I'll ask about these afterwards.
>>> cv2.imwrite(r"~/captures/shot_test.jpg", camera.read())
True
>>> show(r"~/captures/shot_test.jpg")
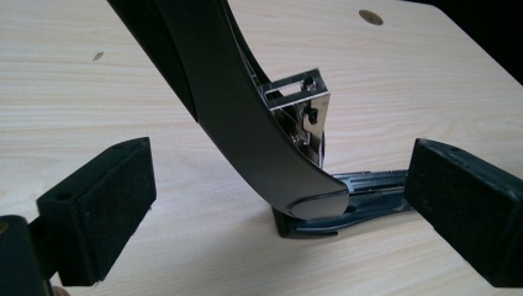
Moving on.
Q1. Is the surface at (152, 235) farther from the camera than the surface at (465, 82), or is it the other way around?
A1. surface at (465, 82)

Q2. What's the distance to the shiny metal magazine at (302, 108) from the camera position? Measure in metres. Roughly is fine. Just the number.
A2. 0.11

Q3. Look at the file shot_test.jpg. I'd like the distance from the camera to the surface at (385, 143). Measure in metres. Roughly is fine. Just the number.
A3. 0.31

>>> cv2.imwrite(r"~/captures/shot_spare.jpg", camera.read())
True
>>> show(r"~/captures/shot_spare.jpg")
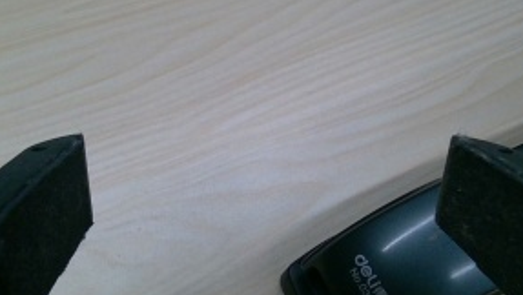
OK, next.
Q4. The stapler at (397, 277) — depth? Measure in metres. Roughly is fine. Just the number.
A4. 0.15

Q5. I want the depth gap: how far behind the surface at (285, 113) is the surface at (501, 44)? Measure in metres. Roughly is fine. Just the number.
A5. 0.05

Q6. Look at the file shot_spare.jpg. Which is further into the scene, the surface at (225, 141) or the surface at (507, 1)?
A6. surface at (507, 1)

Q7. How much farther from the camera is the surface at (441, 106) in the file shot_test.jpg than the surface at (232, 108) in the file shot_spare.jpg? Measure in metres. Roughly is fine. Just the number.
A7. 0.16

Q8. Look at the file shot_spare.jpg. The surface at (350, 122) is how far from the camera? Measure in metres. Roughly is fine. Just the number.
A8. 0.23

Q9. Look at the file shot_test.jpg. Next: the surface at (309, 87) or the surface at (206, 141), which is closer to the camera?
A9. surface at (309, 87)

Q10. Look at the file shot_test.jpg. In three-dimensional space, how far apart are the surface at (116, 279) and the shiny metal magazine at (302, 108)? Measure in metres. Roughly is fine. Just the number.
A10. 0.16

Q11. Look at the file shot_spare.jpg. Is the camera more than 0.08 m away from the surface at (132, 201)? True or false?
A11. True.

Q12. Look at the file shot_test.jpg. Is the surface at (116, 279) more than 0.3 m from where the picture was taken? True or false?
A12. False.

